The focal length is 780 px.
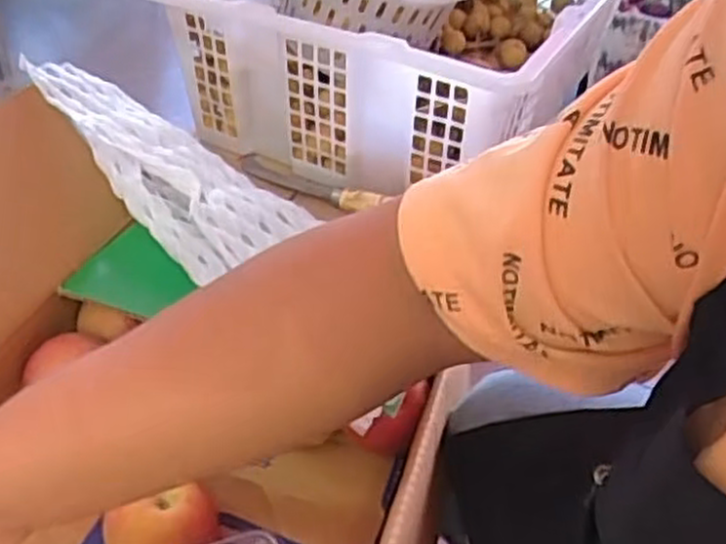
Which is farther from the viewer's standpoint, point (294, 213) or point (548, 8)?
point (548, 8)

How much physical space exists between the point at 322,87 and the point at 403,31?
0.316 ft

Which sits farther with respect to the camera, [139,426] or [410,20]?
[410,20]

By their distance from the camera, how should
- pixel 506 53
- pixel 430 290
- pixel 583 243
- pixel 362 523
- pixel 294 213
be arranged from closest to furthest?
pixel 583 243 → pixel 430 290 → pixel 362 523 → pixel 294 213 → pixel 506 53

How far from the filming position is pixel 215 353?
32.8 cm

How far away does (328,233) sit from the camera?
35.1cm

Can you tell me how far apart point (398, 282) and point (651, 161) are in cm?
11.6

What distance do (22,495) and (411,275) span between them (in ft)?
0.592

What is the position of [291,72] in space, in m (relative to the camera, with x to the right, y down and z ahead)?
(-0.059, -0.164, 0.629)

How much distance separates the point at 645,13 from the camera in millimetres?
1119

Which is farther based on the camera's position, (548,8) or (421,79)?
(548,8)

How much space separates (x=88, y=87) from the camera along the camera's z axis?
66.7cm

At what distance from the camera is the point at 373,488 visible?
1.887 feet

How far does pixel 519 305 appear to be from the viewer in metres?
0.321

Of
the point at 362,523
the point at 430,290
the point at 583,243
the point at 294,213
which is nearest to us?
the point at 583,243

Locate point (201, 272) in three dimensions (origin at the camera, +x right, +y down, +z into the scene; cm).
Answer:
(-12.2, 0.0, 58.4)

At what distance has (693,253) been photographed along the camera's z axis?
274mm

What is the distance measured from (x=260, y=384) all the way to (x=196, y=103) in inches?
18.28

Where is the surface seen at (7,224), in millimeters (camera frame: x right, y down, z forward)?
(-275, -36, 590)

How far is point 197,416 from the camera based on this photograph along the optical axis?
1.056ft

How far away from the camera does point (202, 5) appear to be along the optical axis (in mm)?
634

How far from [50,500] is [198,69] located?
45.7 cm

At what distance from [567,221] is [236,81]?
1.467ft
